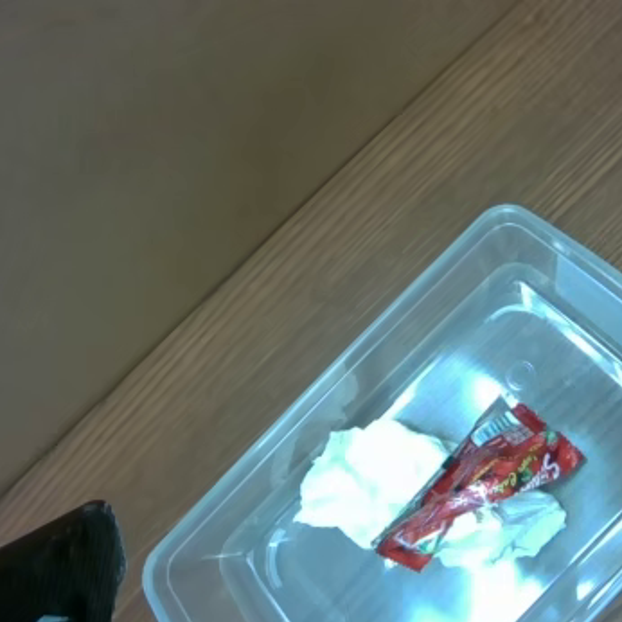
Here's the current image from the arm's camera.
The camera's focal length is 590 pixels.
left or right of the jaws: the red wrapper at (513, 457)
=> right
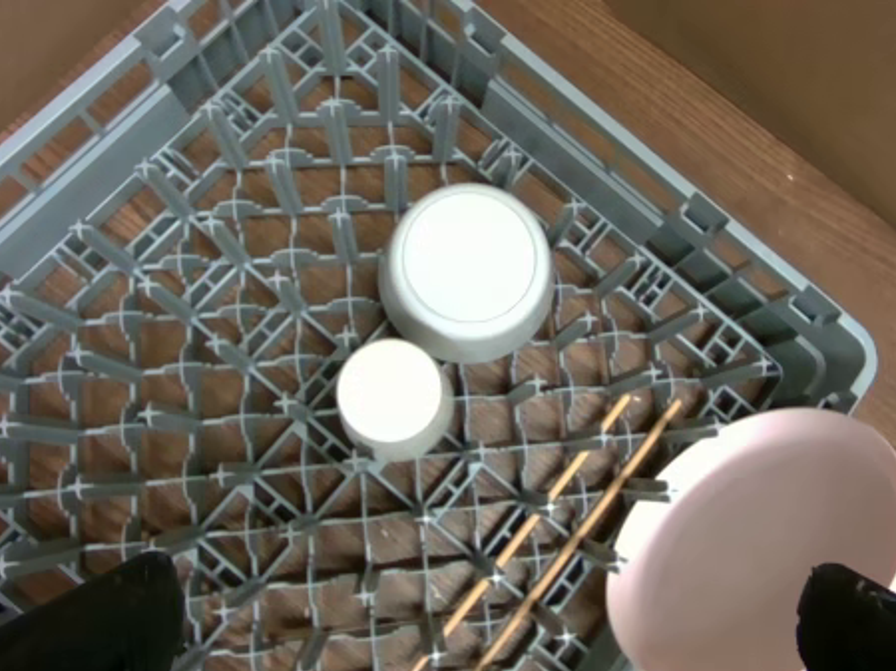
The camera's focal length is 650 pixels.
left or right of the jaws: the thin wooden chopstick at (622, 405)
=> right
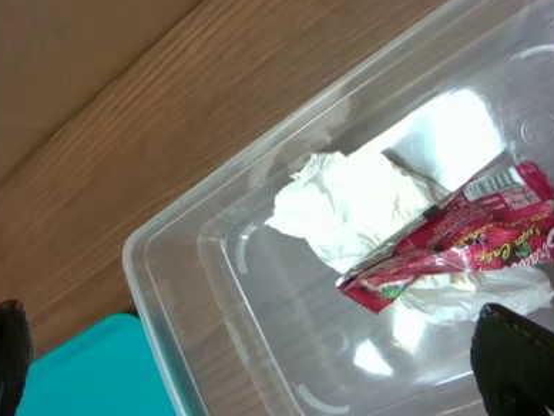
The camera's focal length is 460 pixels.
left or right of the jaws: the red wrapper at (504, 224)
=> right
